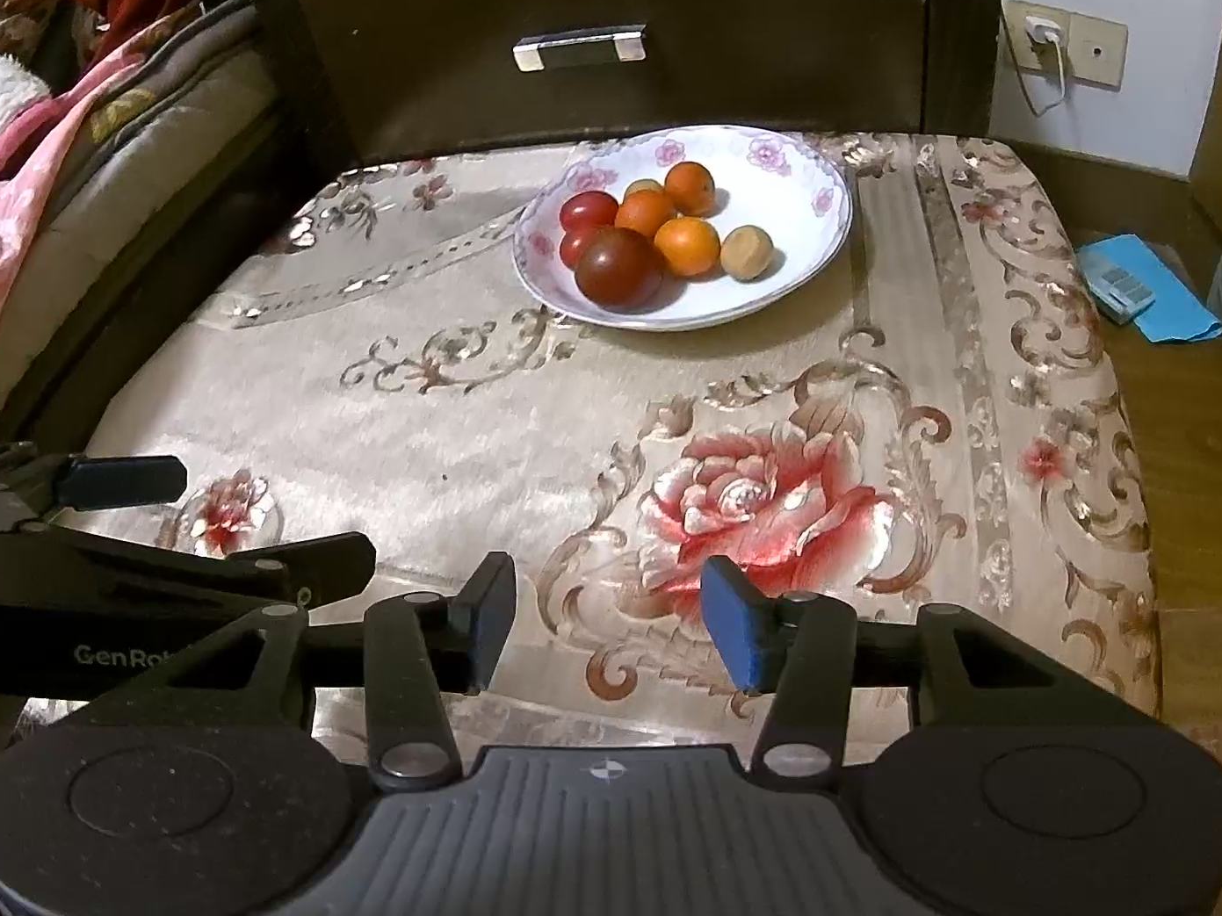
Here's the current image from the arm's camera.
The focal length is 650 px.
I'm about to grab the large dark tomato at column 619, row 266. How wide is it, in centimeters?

Roughly 4 centimeters.

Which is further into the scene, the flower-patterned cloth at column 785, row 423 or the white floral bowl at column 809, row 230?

The white floral bowl.

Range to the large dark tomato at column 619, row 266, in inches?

Roughly 12 inches.

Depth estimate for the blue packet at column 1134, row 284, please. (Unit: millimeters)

Roughly 615 millimeters.

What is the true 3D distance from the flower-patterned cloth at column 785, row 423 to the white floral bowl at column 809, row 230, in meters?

Roughly 0.12 meters.

